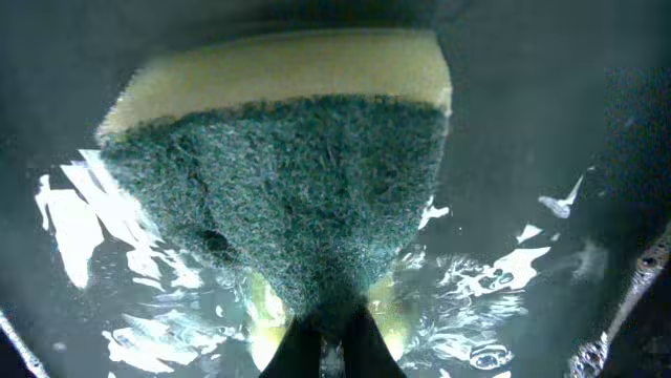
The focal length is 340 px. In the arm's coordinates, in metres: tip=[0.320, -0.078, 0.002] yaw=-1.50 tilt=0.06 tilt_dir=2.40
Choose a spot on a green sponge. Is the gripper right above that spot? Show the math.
Green sponge: pixel (283, 185)
Where the gripper would land: (334, 293)
Offset right in the picture ~ -0.009 m
Offset up in the picture ~ 0.044 m
Picture right, in the arm's axes = (cos(yaw), sin(yaw)) = (cos(-1.50), sin(-1.50)) = (0.071, -0.997)
Picture up, in the arm's axes = (-sin(yaw), cos(yaw)) = (0.997, 0.071)
Move = offset right * picture right + offset up * picture up = -0.009 * (0.071, -0.997) + 0.044 * (0.997, 0.071) = (0.043, 0.012) m
New position = tip + move = (0.320, -0.078) + (0.043, 0.012) = (0.363, -0.066) m
Length of the move = sqrt(0.043**2 + 0.012**2) = 0.045 m
Lined up (within 0.02 m)? 0.045 >= 0.02, so no
